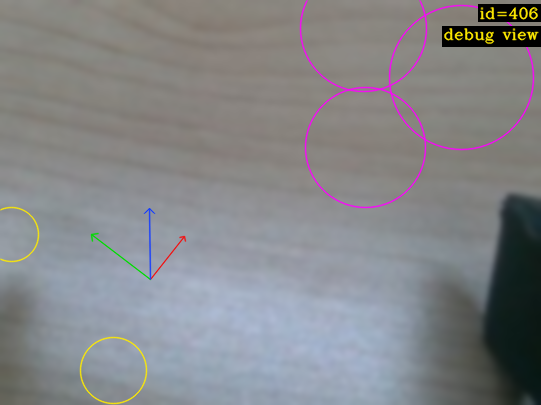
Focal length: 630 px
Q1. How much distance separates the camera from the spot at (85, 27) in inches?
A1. I'd estimate 5.1 in.

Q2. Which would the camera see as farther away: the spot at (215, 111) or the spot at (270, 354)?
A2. The spot at (215, 111) is the farther one.

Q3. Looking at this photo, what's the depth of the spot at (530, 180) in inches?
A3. I'd say 4.9 in.

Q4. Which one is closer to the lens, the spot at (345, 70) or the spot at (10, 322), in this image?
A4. The spot at (10, 322) is the nearer one.

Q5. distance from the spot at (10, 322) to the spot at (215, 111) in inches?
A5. About 2.2 in.

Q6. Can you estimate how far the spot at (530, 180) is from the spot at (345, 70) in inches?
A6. Close to 1.6 in.

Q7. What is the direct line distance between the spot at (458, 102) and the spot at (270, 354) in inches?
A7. roughly 2.5 in

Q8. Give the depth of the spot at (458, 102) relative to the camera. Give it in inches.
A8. Roughly 5.2 in from the viewpoint.

